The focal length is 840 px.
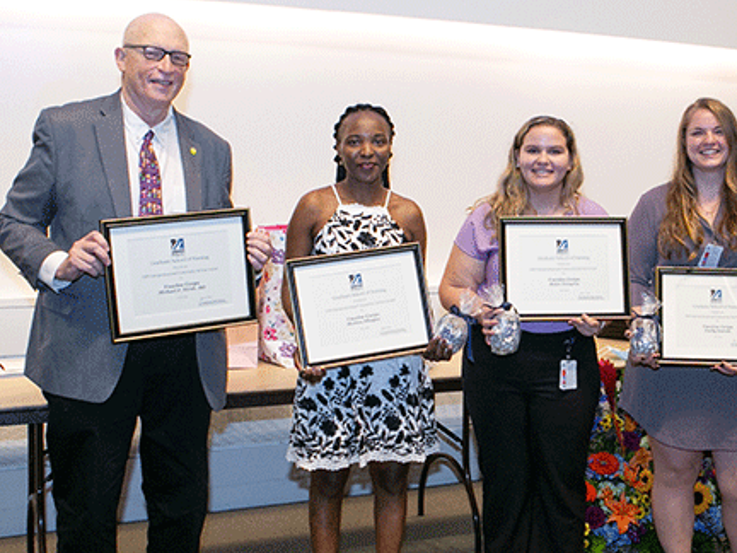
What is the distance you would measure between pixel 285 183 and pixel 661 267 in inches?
93.9

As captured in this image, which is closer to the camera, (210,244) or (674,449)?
(210,244)

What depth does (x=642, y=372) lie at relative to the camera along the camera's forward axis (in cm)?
315

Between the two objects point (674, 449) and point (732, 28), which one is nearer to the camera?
point (674, 449)

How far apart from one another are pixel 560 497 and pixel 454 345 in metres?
0.65

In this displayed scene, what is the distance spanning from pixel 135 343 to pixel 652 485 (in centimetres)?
216

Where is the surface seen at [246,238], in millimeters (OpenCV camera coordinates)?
(-358, -112, 2461)

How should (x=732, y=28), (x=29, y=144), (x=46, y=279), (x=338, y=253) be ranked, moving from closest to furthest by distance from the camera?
(x=46, y=279)
(x=338, y=253)
(x=29, y=144)
(x=732, y=28)

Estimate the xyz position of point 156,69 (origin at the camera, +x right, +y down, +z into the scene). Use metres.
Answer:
(-0.61, -0.59, 2.40)

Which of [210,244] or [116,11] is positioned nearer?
[210,244]

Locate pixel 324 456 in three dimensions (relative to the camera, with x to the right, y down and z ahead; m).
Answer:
(-0.15, 0.63, 2.95)

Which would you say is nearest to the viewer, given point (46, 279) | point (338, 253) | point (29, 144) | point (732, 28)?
point (46, 279)

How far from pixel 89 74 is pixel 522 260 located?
8.58 ft

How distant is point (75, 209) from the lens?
2.41m

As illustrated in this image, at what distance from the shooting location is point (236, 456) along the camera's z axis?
15.3ft

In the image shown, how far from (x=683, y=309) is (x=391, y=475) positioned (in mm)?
1177

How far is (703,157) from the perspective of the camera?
2.96 metres

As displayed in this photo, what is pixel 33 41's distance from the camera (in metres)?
4.14

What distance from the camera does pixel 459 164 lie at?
16.8 ft

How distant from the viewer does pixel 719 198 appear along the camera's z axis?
3.03 metres

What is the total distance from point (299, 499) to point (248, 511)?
32cm

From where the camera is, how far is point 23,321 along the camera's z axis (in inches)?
164

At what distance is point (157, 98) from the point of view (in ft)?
7.92
